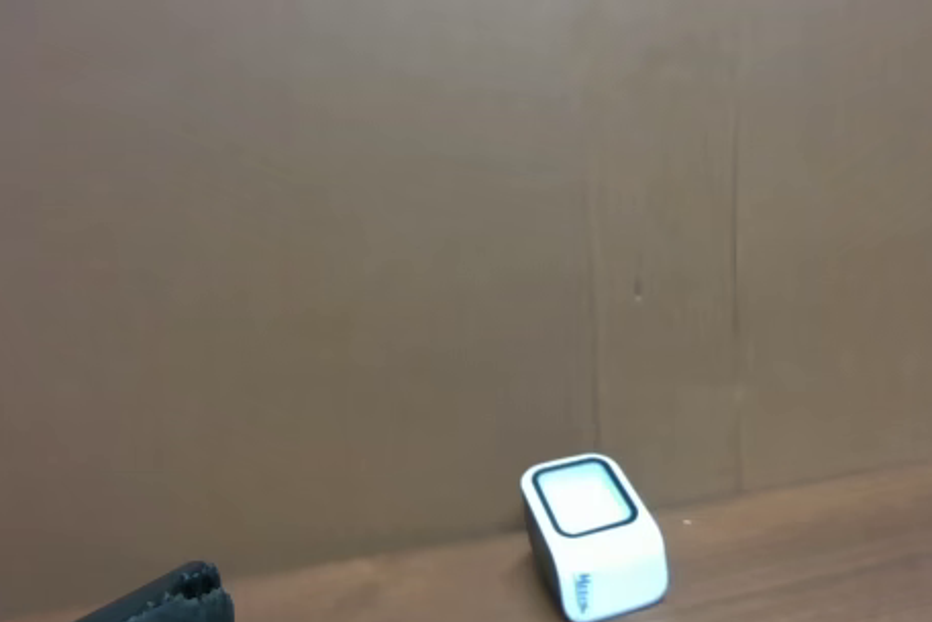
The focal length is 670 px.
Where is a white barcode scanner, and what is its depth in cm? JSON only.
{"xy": [594, 533], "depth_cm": 52.0}
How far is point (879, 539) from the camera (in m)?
0.59
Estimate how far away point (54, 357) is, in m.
0.56
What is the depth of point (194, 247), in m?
0.56
